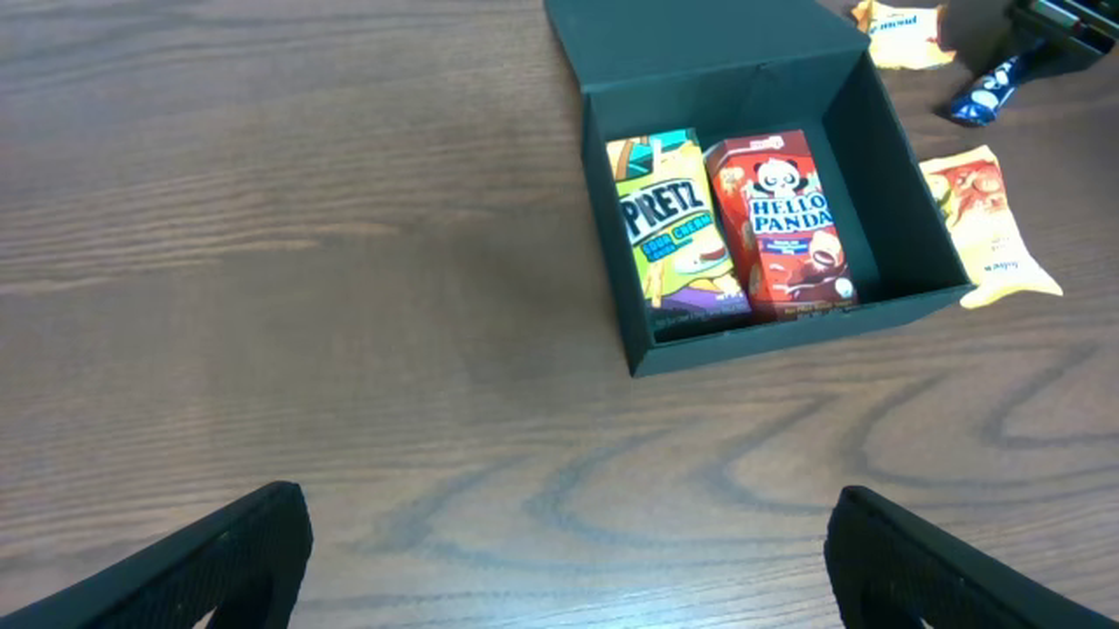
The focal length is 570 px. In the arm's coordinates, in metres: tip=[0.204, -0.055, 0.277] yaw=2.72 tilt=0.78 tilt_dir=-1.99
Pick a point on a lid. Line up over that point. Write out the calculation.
Lid: pixel (632, 41)
Spot straight below the gripper: (563, 508)
Offset right in the picture ≈ 0.046 m
Offset up in the picture ≈ 0.320 m
Picture right, in the arm's axes = (cos(yaw), sin(yaw)) = (cos(2.72), sin(2.72)) = (-0.912, 0.409)
Picture up, in the arm's axes = (-sin(yaw), cos(yaw)) = (-0.409, -0.912)
Move = offset right · picture right + offset up · picture up = 0.046 · (-0.912, 0.409) + 0.320 · (-0.409, -0.912) = (-0.173, -0.273) m
Goal = tip + move = (0.204, -0.055) + (-0.173, -0.273) = (0.031, -0.328) m
Distance to move = √((-0.173)² + (-0.273)²) = 0.323 m
Lined up already (within 0.02 m)? 0.323 ≥ 0.02, so no
